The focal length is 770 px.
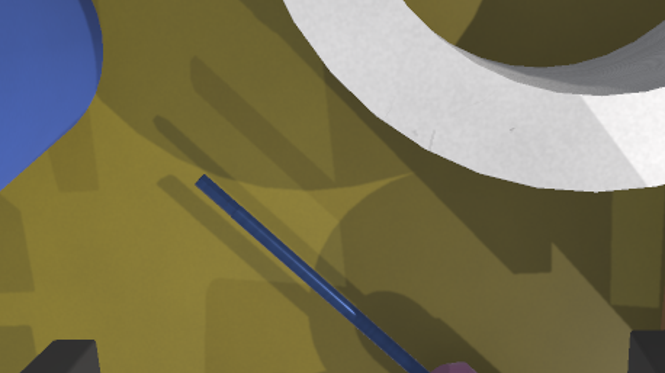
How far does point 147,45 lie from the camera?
16.5cm

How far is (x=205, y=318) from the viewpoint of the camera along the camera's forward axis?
179 millimetres

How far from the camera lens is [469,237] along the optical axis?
170 millimetres

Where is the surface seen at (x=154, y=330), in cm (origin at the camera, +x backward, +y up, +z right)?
(-18.1, -3.3, -4.1)

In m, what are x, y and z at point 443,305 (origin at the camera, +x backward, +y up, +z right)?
(-0.174, -0.027, 0.025)

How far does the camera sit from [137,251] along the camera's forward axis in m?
0.176

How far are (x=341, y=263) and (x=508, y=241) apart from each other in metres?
0.038

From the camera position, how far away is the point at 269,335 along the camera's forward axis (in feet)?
0.587

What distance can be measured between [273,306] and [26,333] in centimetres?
5.8

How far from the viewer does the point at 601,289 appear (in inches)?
6.71

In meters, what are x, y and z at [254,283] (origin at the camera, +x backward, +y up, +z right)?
(-0.176, -0.022, -0.018)

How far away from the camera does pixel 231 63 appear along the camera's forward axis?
0.165 meters

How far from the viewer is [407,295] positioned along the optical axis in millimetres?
174

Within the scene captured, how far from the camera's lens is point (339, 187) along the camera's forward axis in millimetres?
169

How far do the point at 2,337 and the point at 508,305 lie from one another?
0.386 ft
